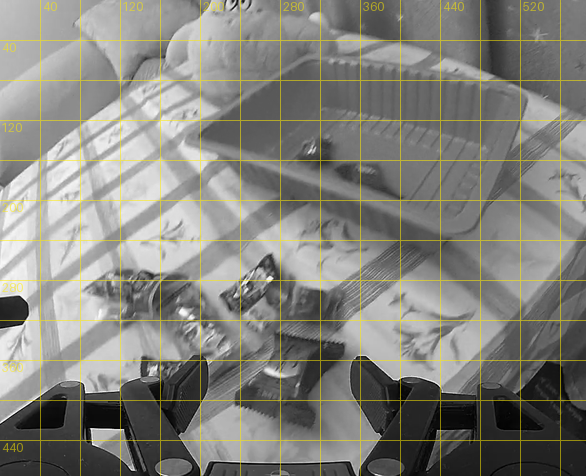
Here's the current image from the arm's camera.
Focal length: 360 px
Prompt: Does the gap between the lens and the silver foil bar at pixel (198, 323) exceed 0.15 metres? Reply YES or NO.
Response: YES

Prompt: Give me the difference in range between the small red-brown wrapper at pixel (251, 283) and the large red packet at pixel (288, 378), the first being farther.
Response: about 0.077 metres

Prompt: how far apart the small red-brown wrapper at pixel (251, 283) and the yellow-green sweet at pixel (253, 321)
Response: about 0.031 metres

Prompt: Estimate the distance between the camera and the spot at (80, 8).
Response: about 1.149 metres

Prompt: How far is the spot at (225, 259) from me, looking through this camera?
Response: about 0.316 metres

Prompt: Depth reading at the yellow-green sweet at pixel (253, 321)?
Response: about 0.255 metres

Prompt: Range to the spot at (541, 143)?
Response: about 0.323 metres

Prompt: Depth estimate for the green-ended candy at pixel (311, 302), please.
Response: about 0.248 metres

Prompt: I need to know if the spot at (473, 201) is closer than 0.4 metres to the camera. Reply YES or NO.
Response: YES

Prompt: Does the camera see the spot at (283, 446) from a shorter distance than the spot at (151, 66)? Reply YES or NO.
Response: YES

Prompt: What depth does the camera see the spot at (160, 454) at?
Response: about 0.056 metres

